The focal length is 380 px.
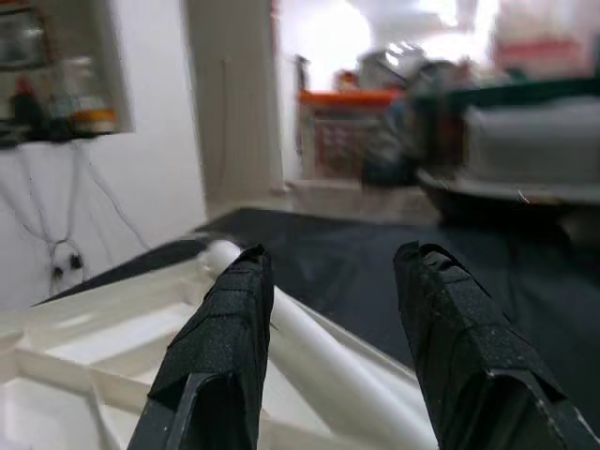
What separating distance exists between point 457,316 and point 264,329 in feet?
0.134

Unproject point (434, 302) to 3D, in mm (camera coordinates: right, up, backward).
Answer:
(28, -17, -77)

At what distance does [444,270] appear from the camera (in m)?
0.082

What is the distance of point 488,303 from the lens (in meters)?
0.071

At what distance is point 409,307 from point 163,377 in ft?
0.186

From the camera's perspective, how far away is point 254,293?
0.078 meters

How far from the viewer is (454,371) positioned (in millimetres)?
67

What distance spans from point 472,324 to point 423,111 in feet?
3.015

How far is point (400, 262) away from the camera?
3.89 inches

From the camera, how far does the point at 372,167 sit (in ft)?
3.353

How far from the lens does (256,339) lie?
0.074 metres

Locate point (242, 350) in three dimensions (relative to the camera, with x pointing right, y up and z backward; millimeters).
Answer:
(-10, -22, -65)

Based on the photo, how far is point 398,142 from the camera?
99.6 centimetres

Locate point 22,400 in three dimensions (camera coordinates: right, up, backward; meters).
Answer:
(-0.241, -0.158, -0.327)

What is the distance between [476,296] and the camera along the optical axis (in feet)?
0.240
